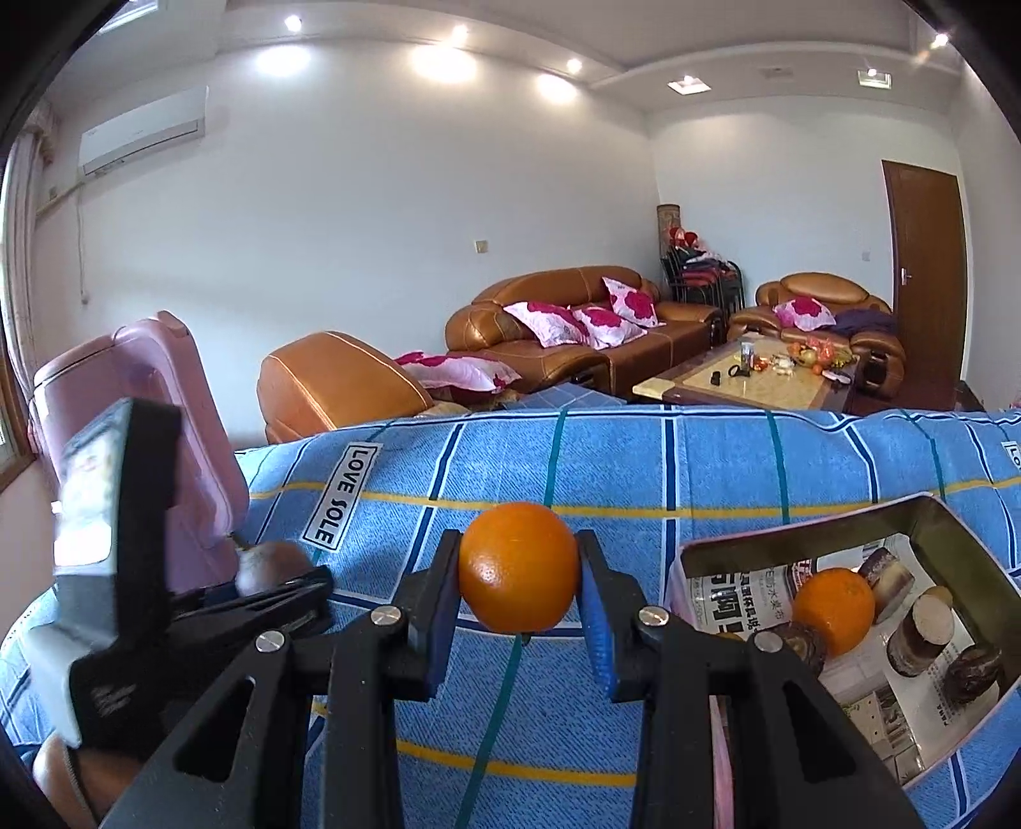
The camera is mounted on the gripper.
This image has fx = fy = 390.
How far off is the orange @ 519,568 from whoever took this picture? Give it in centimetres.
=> Approx. 9.8 centimetres.
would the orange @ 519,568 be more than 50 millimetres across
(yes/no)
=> No.
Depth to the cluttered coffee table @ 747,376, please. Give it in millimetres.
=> Approx. 1367 millimetres.
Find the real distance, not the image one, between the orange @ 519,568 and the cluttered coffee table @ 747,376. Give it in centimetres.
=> Approx. 160.2 centimetres.
